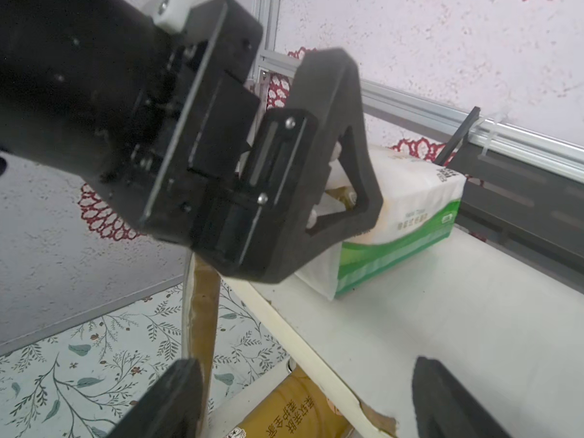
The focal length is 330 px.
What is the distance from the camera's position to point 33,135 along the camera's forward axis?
0.275 feet

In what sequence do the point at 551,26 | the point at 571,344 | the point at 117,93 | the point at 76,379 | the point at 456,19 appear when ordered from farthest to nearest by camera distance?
the point at 76,379, the point at 456,19, the point at 551,26, the point at 571,344, the point at 117,93

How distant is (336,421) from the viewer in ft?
1.164

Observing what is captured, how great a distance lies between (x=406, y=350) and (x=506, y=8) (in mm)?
398

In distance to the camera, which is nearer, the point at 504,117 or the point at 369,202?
the point at 369,202

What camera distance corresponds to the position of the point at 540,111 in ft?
1.173

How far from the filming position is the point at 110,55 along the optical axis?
9.0 centimetres

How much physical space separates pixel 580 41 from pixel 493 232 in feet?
0.690

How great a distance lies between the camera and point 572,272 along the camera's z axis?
0.293 metres

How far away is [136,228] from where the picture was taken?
8.9 centimetres

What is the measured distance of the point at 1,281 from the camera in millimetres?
526

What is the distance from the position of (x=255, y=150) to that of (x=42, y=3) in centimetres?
6.1

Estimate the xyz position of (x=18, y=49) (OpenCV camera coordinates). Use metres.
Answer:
(-0.063, -0.037, 0.075)

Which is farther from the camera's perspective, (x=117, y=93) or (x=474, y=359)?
(x=474, y=359)

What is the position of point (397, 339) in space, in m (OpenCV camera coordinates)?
(0.055, 0.057, 0.170)

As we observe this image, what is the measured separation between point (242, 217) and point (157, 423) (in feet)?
0.163

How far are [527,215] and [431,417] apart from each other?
32.1 cm

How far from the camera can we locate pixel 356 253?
175 millimetres

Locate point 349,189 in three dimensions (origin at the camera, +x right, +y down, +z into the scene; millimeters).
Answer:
(26, -13, 146)

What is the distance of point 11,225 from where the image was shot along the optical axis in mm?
502

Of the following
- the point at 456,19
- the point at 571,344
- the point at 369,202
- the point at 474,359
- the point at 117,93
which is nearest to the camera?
the point at 117,93

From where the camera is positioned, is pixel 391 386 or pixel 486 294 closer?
pixel 391 386

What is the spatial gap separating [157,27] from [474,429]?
0.134m
